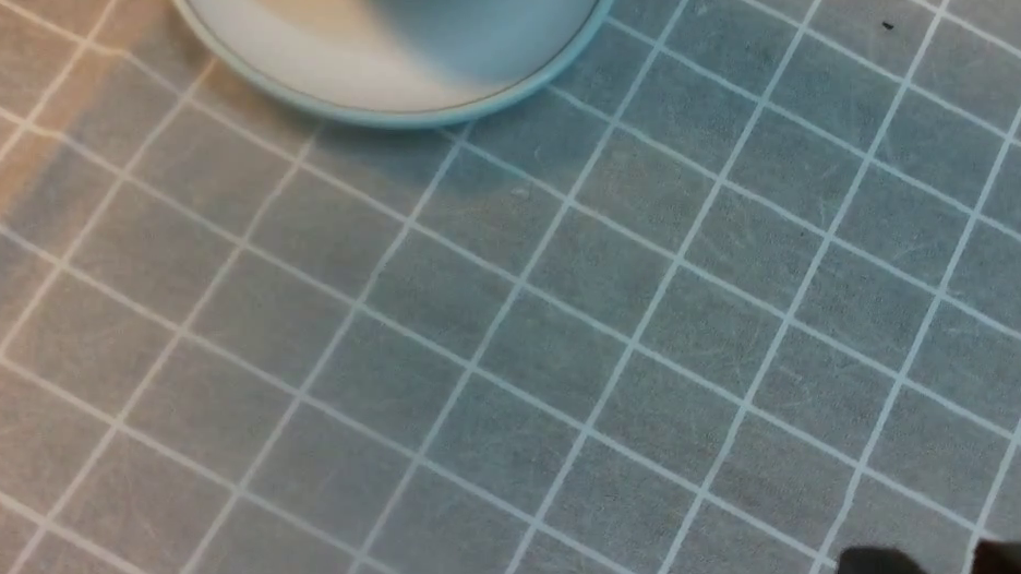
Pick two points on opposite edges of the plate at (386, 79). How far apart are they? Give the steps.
Real span ≈ 14.5 cm
Edge pixels: (199, 40), (590, 40)
Apparent span = 590 - 199 = 391 px
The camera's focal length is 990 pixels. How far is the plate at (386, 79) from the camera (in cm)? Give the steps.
Depth = focal length · real span / apparent span = 990 · 14.5 / 391 = 36.7 cm
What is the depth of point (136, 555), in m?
0.338
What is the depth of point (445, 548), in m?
0.352
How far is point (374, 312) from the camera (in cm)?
36.9
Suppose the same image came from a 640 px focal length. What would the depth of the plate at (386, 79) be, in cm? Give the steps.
Depth = focal length · real span / apparent span = 640 · 14.5 / 391 = 23.7 cm
